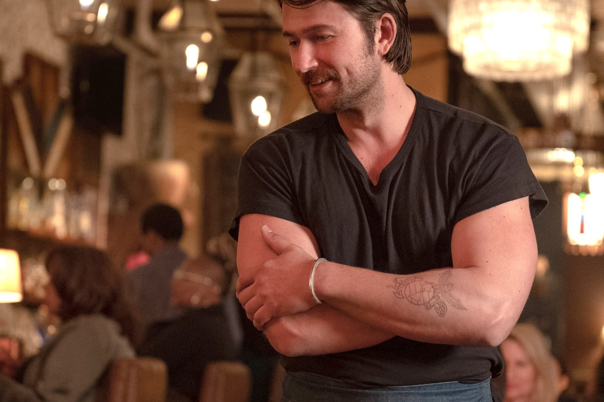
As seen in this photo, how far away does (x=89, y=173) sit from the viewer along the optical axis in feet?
29.9

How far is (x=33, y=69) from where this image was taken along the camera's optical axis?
8.02 m

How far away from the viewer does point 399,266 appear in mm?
1836

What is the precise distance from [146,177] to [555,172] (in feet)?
11.1

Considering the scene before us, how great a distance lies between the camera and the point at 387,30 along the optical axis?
6.17 feet

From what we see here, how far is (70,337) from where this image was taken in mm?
4115

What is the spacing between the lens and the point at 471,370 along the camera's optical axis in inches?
71.3

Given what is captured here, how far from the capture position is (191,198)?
415 inches

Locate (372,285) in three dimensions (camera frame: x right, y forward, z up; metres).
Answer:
(0.11, 1.72, -0.13)

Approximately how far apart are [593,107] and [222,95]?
14.7 feet

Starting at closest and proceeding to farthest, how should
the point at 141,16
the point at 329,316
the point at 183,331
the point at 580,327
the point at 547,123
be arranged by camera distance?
the point at 329,316 < the point at 183,331 < the point at 141,16 < the point at 547,123 < the point at 580,327

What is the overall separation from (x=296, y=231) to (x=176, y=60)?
12.7 ft

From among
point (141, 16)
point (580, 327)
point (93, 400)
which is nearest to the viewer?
point (93, 400)

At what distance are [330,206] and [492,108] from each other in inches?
407

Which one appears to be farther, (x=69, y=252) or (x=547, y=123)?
(x=547, y=123)

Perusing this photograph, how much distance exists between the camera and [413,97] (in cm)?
195

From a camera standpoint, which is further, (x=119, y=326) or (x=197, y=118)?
(x=197, y=118)

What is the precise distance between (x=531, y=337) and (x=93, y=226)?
5.76m

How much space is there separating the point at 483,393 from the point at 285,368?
336mm

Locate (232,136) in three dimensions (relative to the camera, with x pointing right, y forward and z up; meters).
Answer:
(-0.66, 10.73, 0.62)

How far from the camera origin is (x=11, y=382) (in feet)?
13.1

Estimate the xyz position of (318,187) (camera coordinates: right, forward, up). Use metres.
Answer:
(0.03, 1.88, 0.02)
